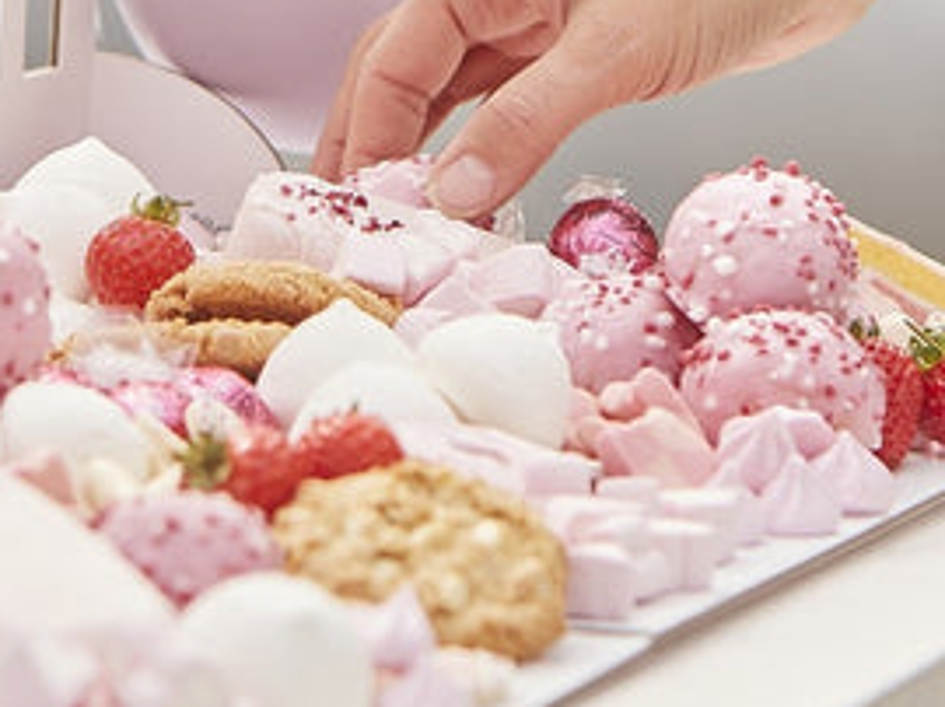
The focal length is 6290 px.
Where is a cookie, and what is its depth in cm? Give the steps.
Position in the image: (432, 551)
Opposite edges: (288, 505), (561, 596)
Size in pixels = sqrt((561 - 288)^2 + (596 - 505)^2) = 288 px
True size: about 6.5 cm
Depth = focal length * true size / size in pixels = 6290 * 6.5 / 288 = 142.0 cm
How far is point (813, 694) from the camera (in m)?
1.408
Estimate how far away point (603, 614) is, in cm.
144.4
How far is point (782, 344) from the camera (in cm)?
157.7
